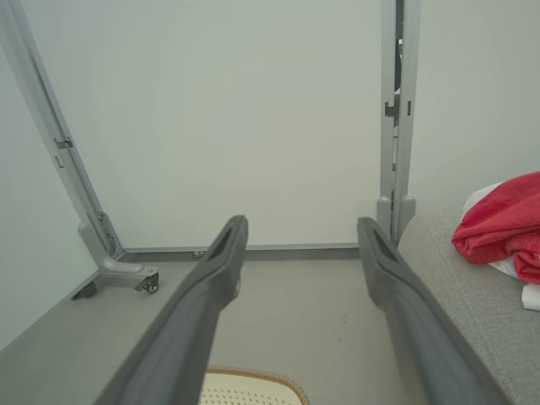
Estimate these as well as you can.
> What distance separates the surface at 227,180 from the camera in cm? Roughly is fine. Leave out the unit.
86
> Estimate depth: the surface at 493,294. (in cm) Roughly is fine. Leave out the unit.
29
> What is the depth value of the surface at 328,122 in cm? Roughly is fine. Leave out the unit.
73
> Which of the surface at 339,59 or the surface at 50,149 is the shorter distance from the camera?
surface at 339,59
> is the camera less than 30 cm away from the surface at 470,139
nope
